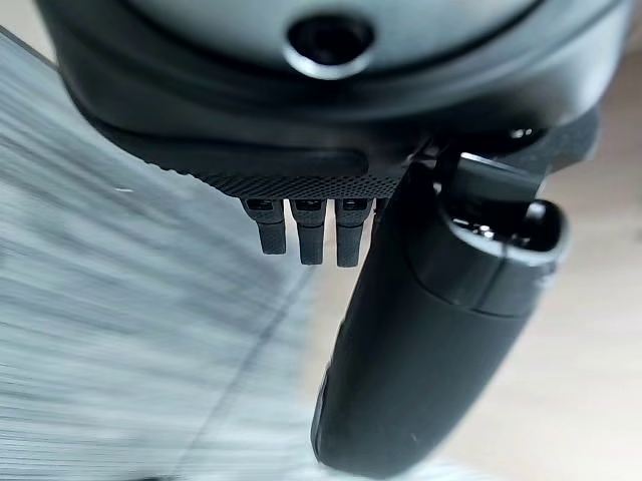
Q: What's the camera depth reading for point (182, 88) in metres? A rough figure will do.
A: About 0.05 metres
Q: camera to point (390, 239) distance pls
Use metres. A rough figure will do.
A: About 0.06 metres
Q: Which has the larger distance to the camera, point (491, 354) or point (305, 184)?
A: Point (305, 184)
Q: Any idea how far point (491, 354) is from point (390, 239) in metres? A rough figure will do.
A: About 0.03 metres
Q: is point (33, 417) further away than 1 metre from cam
Return a boolean.
A: False
Q: How distant is point (182, 88) from point (33, 417) in metres? A rough figure will do.
A: About 0.71 metres
